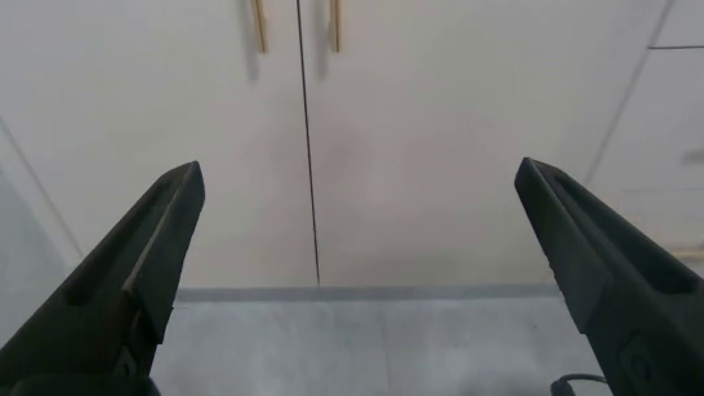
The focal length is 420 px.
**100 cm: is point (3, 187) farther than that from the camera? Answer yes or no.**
no

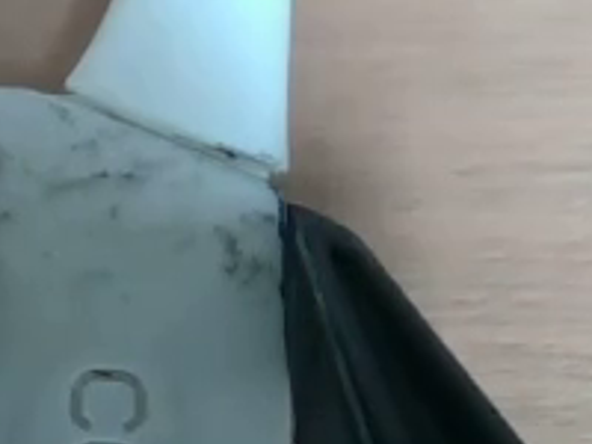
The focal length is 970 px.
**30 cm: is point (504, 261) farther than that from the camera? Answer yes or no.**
no

